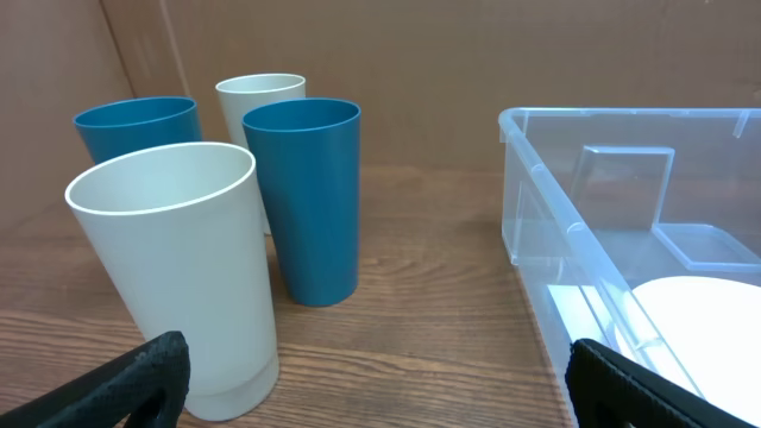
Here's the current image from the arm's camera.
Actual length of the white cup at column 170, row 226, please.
6.9 inches
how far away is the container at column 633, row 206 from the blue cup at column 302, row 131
14.6 inches
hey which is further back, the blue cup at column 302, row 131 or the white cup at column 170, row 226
The blue cup
